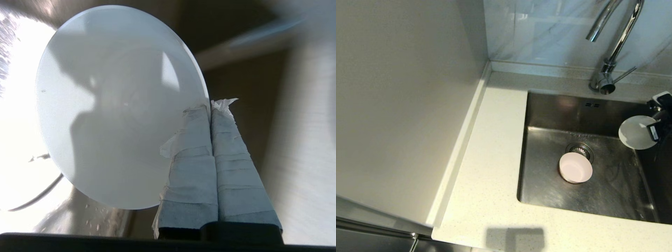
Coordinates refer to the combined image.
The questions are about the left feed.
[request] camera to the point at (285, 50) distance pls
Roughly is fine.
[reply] 7 in
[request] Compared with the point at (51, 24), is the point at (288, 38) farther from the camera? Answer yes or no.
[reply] no
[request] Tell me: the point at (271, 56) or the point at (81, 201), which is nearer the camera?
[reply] the point at (271, 56)
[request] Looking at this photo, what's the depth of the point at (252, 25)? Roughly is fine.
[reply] 7 in
